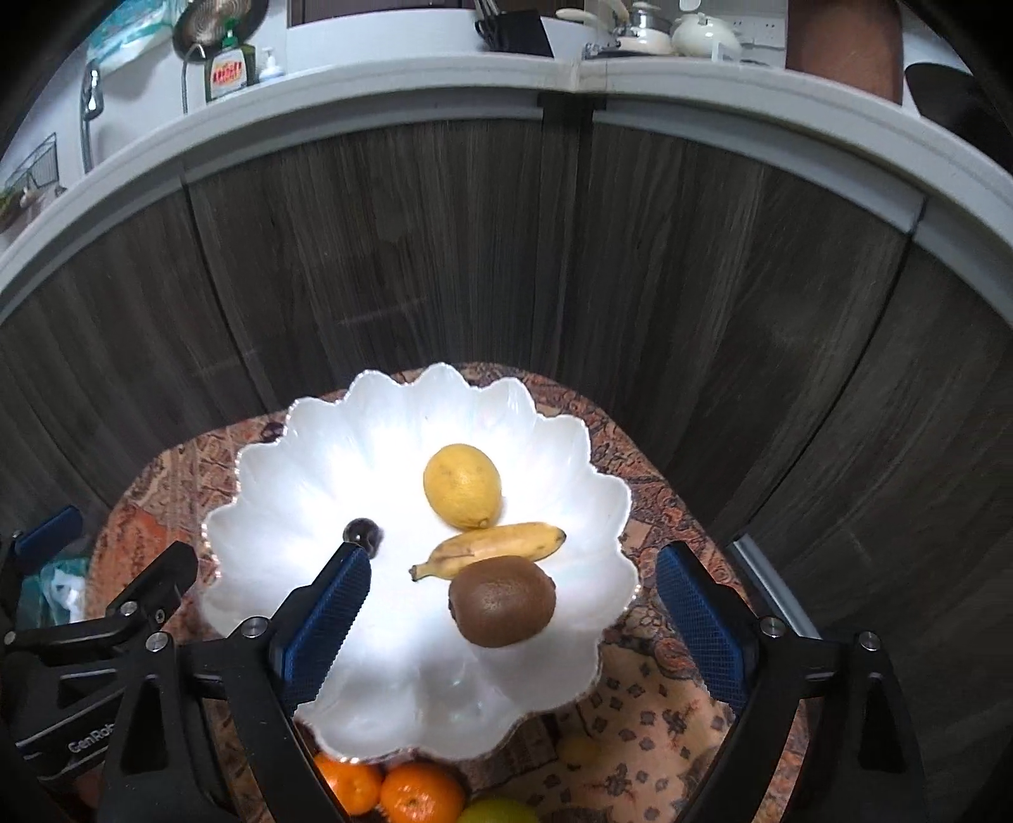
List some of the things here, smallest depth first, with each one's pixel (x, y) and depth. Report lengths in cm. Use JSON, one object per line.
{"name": "brown kiwi", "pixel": [501, 601], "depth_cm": 20.1}
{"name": "white scalloped bowl", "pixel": [403, 678], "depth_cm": 20.8}
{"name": "yellow banana", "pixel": [533, 541], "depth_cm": 25.1}
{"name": "yellow lemon", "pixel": [461, 484], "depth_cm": 25.4}
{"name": "dark cherry", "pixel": [364, 533], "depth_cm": 25.4}

